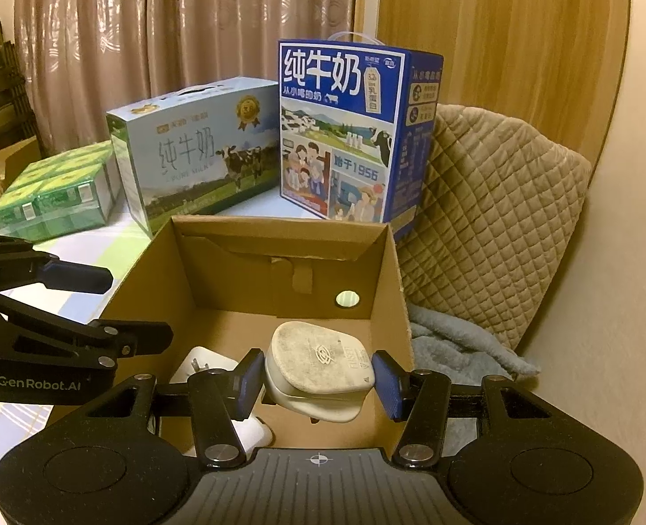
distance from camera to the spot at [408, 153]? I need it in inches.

About 15.9 inches.

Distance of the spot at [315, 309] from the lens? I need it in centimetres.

About 36.4 centimetres.

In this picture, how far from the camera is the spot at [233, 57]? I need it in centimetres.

About 114.3 centimetres.

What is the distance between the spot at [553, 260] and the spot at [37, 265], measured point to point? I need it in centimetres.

About 76.1 centimetres.

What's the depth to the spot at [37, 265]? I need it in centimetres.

About 14.4 centimetres.

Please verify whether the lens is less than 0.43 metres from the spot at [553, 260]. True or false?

False.

